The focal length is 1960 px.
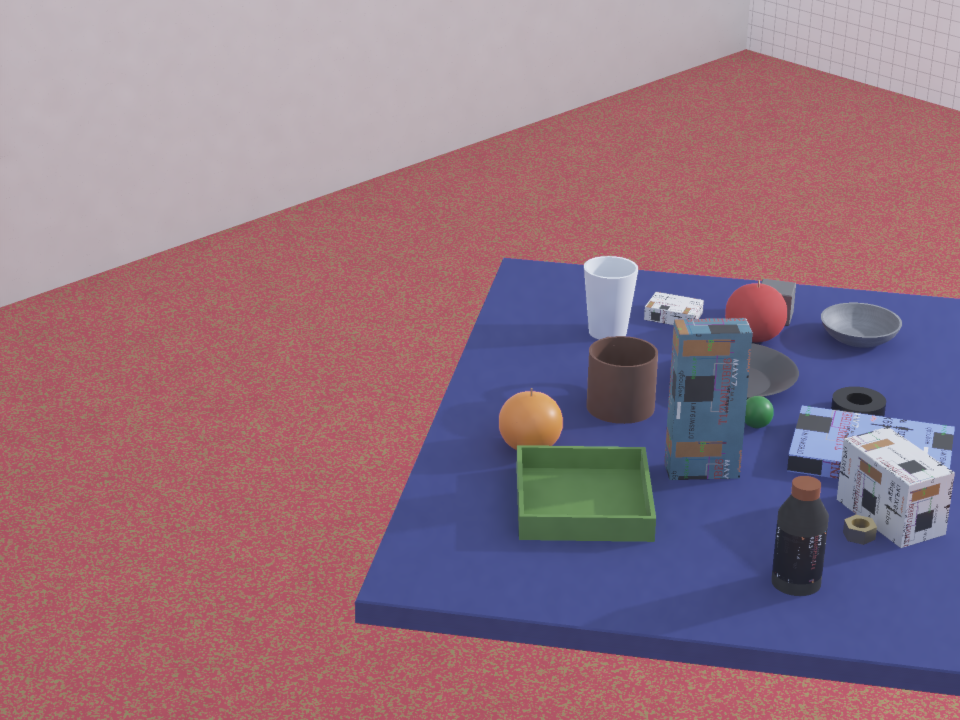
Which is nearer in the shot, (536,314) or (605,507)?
(605,507)

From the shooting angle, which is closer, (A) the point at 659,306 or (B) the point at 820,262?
(A) the point at 659,306

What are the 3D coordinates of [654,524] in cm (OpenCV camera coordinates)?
(19.3, 18.2, 217.1)

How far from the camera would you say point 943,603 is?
2.08m

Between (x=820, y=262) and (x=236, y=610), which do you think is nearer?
(x=236, y=610)

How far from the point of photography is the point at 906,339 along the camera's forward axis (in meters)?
2.65

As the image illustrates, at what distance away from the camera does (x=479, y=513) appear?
2.23 meters

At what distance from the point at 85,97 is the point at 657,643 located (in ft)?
9.40

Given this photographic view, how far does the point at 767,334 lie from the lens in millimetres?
2598

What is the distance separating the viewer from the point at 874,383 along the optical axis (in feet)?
8.30

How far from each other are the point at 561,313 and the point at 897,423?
524 mm

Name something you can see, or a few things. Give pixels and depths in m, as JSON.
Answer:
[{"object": "box", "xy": [672, 308], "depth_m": 2.671}, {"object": "nut", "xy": [859, 529], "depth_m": 2.179}]

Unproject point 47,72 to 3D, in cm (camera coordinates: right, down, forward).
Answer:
(-97.3, -64.7, 441.7)

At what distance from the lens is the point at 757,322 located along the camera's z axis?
258.6cm

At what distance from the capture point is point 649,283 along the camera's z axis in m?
2.79

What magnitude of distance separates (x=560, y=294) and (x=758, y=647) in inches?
33.88

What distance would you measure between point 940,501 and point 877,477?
0.240 ft

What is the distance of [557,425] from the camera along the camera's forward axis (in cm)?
232.8
